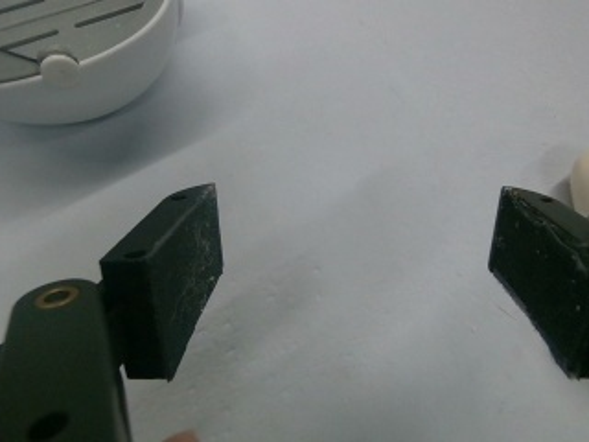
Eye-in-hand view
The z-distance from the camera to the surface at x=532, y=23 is 22 cm.
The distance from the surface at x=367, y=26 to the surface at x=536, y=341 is 17 cm.
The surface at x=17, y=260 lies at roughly 14 cm from the camera.
